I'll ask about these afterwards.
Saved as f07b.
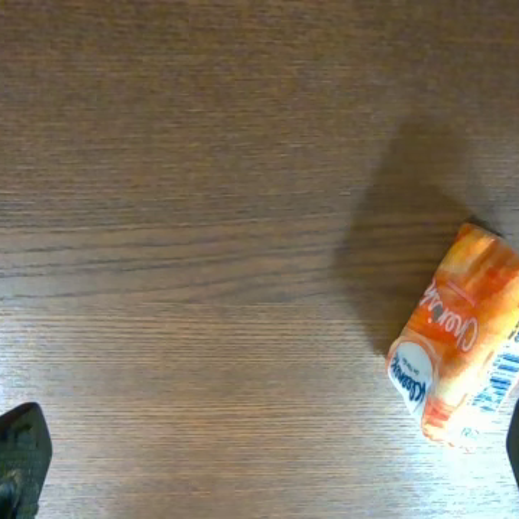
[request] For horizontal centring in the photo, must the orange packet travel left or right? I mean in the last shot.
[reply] left
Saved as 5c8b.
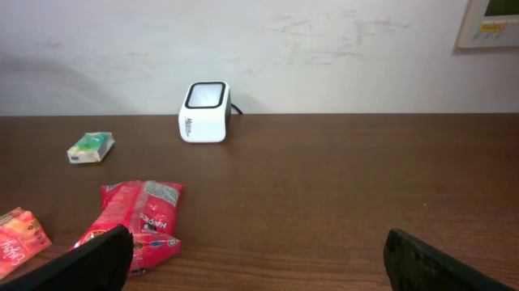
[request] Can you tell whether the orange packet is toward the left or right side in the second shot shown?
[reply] left
